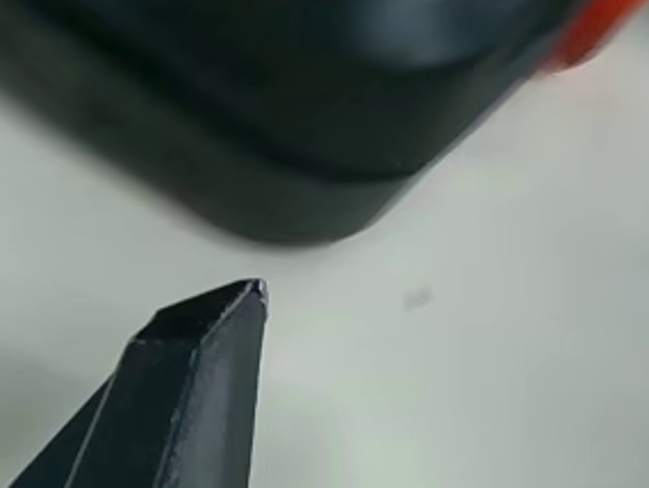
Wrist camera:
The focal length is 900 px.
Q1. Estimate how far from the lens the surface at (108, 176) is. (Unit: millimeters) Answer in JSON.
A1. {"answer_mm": 185}

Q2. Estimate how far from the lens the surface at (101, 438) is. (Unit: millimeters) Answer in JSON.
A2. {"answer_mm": 69}

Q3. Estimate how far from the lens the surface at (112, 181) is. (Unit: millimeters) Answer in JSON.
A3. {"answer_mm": 184}

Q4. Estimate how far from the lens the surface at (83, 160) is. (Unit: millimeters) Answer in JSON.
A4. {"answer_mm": 184}

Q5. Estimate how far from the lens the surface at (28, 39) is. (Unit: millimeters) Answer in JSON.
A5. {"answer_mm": 177}

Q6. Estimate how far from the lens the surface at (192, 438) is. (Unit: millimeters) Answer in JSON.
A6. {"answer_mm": 70}

